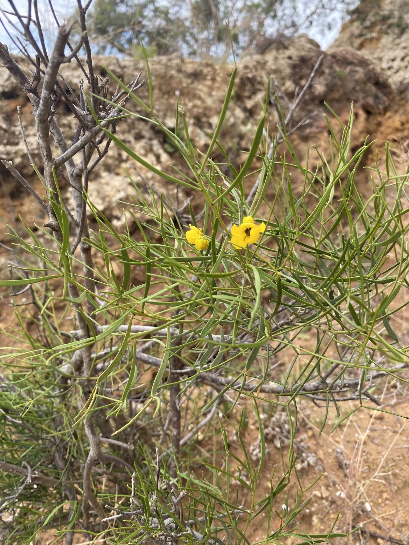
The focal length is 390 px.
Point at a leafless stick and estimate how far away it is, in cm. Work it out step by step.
Pixel: (23, 135)
Edges: (17, 107), (31, 163)
Apparent size = √((31 - 17)² + (163 - 107)²) = 58 px
Actual size ≈ 4.6 cm
Distance from the camera = focal length × actual size / apparent size = 390 × 4.6 / 58 = 30.9 cm
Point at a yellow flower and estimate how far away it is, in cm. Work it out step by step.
Pixel: (246, 232)
Edges: (232, 243), (262, 222)
Apparent size = √((262 - 232)² + (243 - 222)²) = 37 px
Actual size ≈ 2.0 cm
Distance from the camera = focal length × actual size / apparent size = 390 × 2.0 / 37 = 21.1 cm
